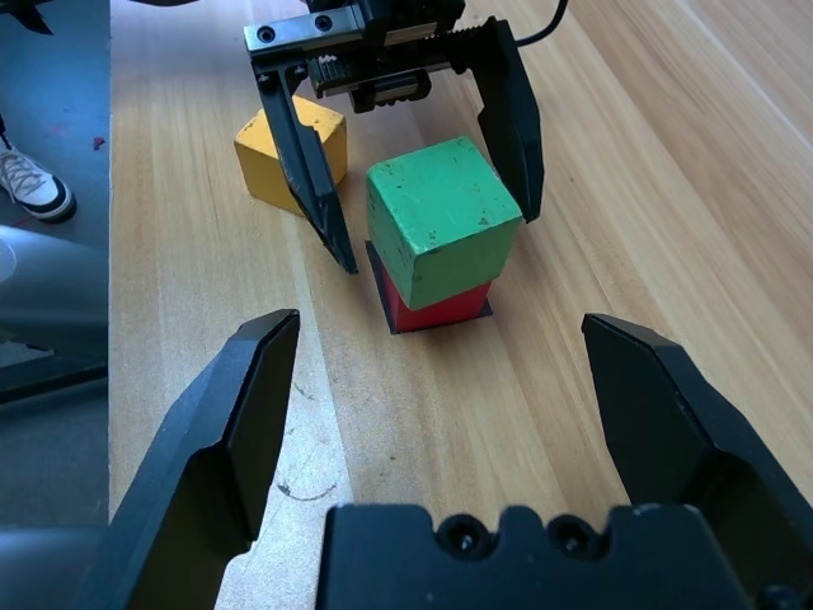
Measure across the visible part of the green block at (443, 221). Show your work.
Physical size ≈ 5.3 cm
Opposite edges: (415, 151), (471, 288)
Size in the image = √((471 - 415)² + (288 - 151)²) = 148 px
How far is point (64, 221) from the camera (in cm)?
112.6
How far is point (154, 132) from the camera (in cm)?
28.2
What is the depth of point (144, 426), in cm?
20.4
